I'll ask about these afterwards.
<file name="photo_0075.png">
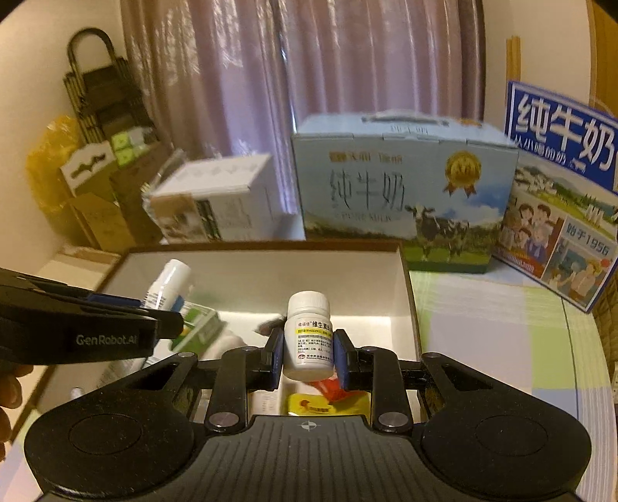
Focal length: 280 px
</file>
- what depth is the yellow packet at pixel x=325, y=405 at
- 26.5 cm.
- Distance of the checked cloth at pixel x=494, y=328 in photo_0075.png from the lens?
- 31.3 cm.
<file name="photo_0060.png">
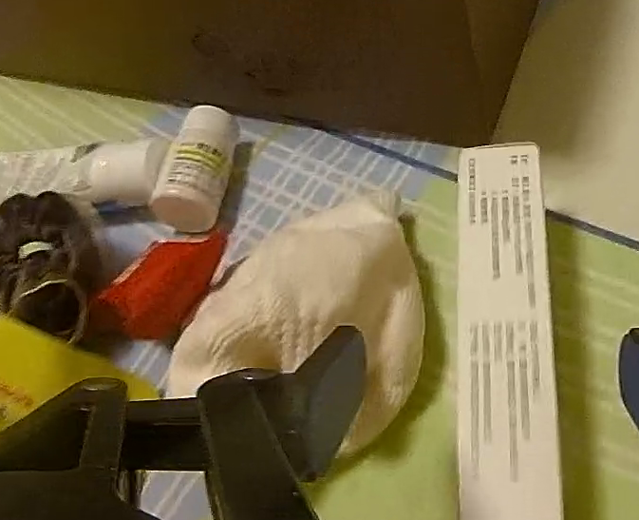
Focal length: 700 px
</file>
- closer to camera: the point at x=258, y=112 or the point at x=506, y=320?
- The point at x=506, y=320.
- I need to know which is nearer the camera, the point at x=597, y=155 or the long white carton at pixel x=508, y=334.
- The long white carton at pixel x=508, y=334.
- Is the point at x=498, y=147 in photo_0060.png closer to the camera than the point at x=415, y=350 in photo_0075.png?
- No.
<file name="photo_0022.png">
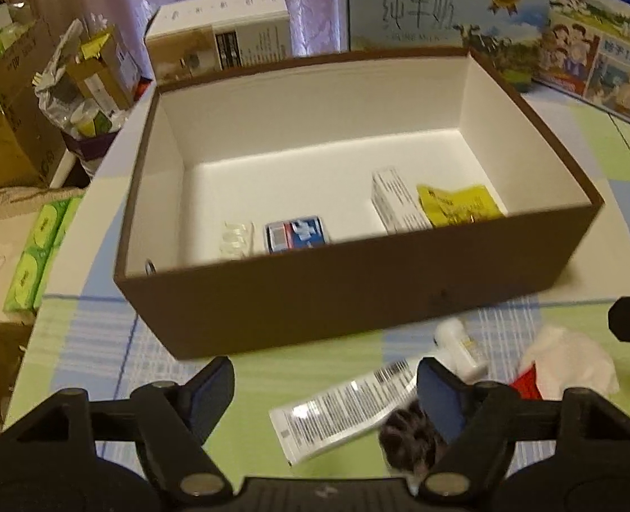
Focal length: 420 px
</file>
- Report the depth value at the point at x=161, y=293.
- 24.9 cm.
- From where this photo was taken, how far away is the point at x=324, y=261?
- 25.0 cm.
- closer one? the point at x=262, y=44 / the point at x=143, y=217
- The point at x=143, y=217.
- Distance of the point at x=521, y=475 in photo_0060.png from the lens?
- 17.1 cm.
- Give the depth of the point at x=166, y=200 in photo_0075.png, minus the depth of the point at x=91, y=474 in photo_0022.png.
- 35.1 cm.
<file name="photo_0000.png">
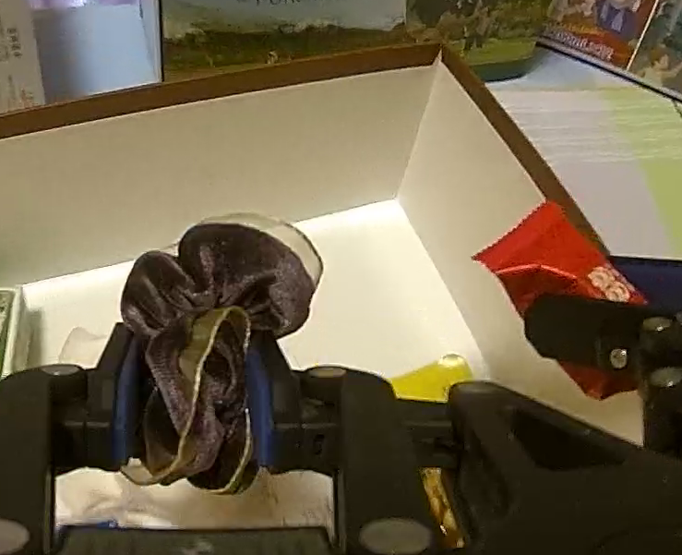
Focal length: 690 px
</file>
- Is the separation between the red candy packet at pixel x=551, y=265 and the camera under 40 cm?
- Yes.
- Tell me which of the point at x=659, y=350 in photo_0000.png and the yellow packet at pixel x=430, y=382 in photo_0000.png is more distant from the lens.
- The yellow packet at pixel x=430, y=382 in photo_0000.png.
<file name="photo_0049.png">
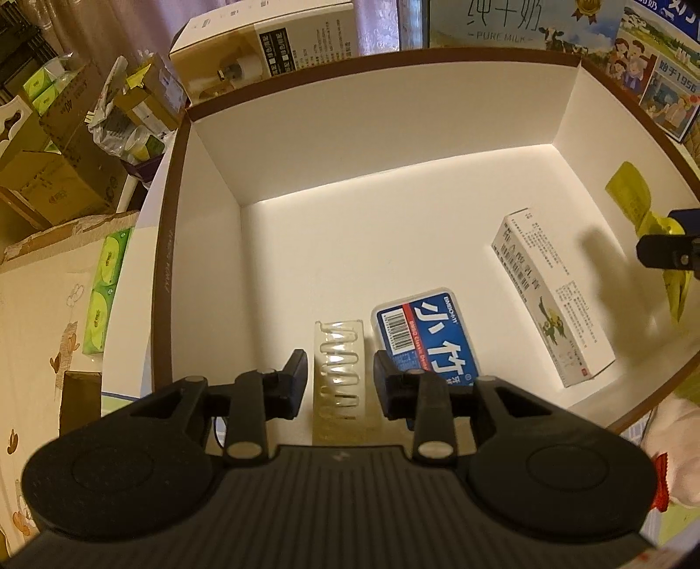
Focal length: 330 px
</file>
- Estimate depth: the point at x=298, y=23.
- 23.1 cm.
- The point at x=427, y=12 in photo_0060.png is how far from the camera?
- 21.6 cm.
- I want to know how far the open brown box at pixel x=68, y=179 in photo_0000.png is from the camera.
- 28.7 cm.
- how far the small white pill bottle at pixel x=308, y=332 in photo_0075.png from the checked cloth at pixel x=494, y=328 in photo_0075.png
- 30.4 cm.
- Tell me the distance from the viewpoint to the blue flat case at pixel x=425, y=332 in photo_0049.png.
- 18.7 cm.
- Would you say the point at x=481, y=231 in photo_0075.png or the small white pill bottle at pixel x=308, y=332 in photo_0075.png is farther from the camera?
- The point at x=481, y=231 in photo_0075.png.
